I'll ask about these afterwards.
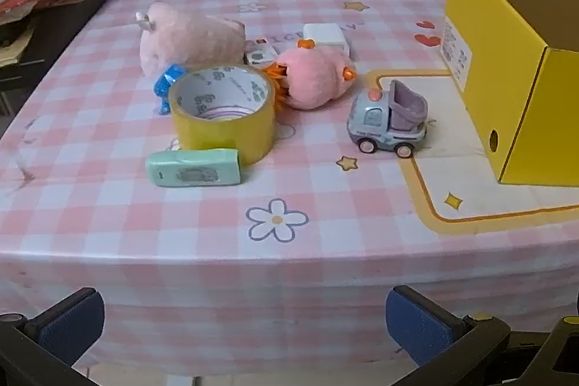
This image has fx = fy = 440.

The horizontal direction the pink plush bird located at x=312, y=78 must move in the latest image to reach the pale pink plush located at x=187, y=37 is left.
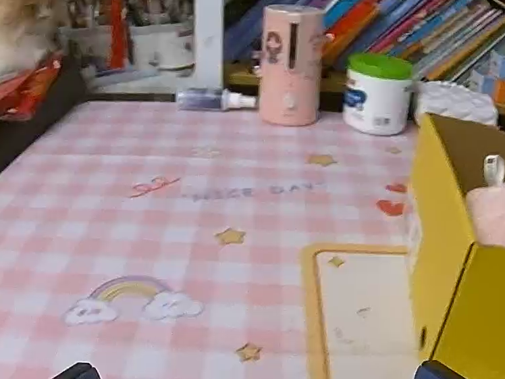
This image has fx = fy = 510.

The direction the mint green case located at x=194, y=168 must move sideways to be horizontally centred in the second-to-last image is right.
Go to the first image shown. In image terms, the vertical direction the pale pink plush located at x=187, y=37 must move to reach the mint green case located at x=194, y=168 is down.
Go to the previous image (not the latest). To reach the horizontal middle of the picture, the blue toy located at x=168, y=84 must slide right.
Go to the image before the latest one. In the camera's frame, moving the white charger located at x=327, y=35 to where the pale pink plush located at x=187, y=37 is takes 133 millimetres to the left, 23 millimetres down and 57 millimetres back.
